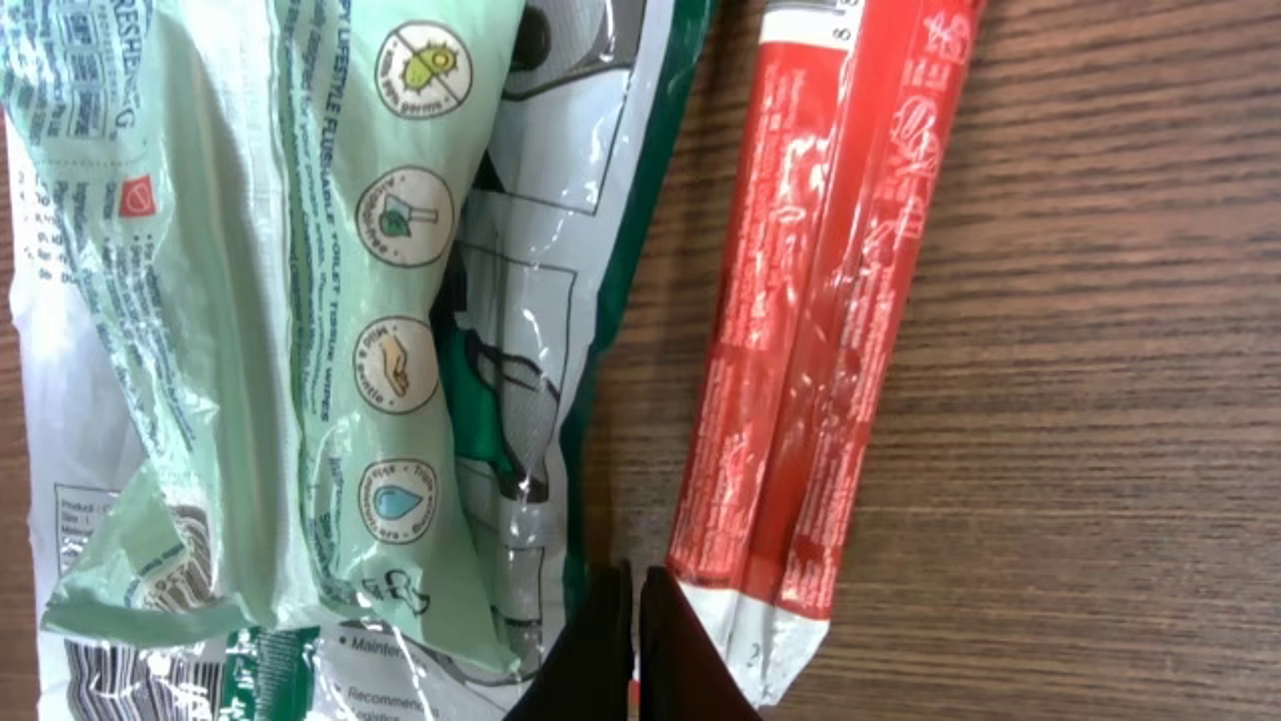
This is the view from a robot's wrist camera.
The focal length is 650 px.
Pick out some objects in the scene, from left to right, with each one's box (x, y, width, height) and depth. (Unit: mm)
light green wipes packet: [0, 0, 522, 671]; 82 mm
white and green plastic bag: [4, 0, 705, 719]; 86 mm
red plastic packet: [669, 0, 316, 705]; 88 mm

